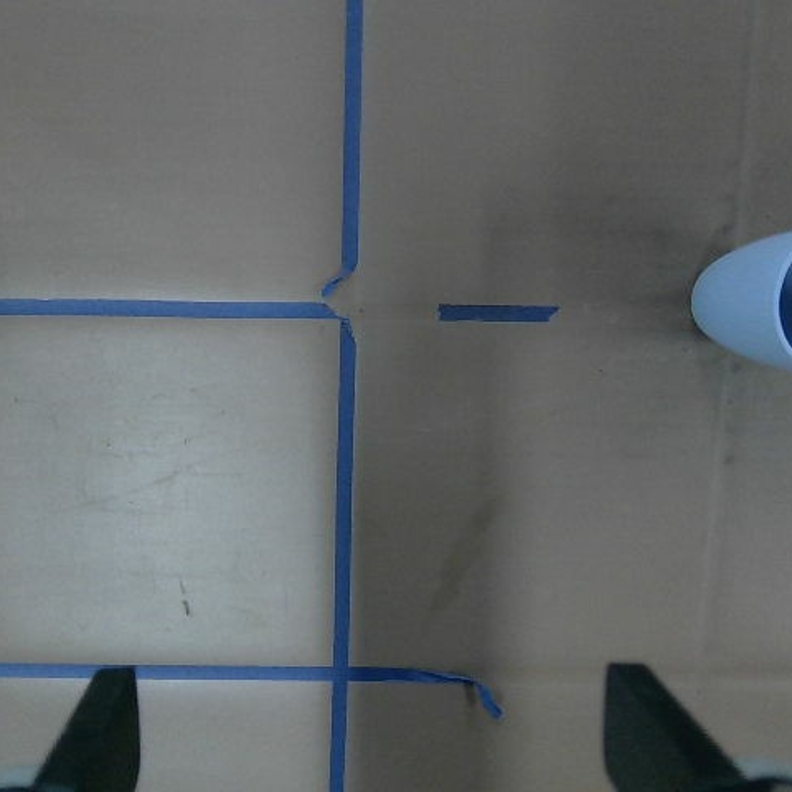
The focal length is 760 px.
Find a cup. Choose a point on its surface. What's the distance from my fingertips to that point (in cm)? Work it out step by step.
Where the fingertips would meet: pixel (375, 673), depth ~ 16.0 cm
Cup: pixel (768, 297), depth ~ 37.2 cm
Ahead = object depth - fingertip depth = 37.2 - 16.0 = 21.2 cm
Right of the fingertips ~ 20.8 cm
Down from the fingertips ~ -10.6 cm
Total distance = sqrt(ahead**2 + right**2 + down**2) = sqrt(21.2**2 + 20.8**2 + (-10.6)**2) = 31.5 cm
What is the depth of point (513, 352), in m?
0.474
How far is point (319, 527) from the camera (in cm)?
48.9
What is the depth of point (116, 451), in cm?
48.2
